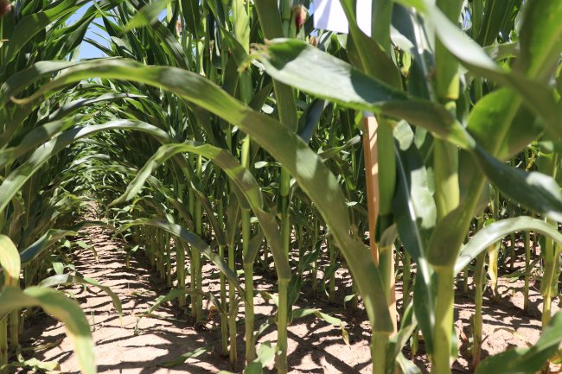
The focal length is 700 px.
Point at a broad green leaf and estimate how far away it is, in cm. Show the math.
Pixel: (273, 146)
Edge pixels: (107, 60), (391, 326)
Size in pixels = √((391 − 107)² + (326 − 60)²) = 389 px
Real size ≈ 53.2 cm
Depth = focal length × real size / size in pixels = 700 × 53.2 / 389 = 95.7 cm
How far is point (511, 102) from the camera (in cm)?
86.4
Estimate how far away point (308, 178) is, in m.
0.964
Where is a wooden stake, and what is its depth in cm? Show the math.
Pixel: (375, 197)
Edge pixels: (365, 112), (394, 332)
Size in pixels = √((394 − 365)² + (332 − 112)²) = 222 px
Real size ≈ 39.3 cm
Depth = focal length × real size / size in pixels = 700 × 39.3 / 222 = 123.9 cm
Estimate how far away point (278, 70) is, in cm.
84.9
